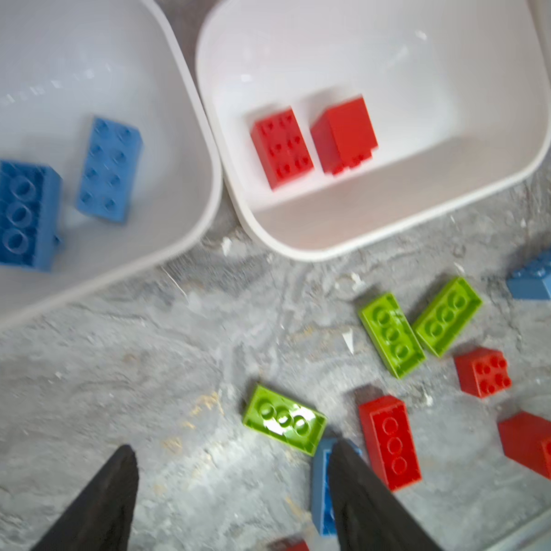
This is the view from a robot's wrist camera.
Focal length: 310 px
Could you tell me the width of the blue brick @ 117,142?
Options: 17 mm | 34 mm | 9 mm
34 mm
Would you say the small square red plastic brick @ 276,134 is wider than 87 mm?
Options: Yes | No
No
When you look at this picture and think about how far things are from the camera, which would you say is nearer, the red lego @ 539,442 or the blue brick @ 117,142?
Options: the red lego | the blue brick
the blue brick
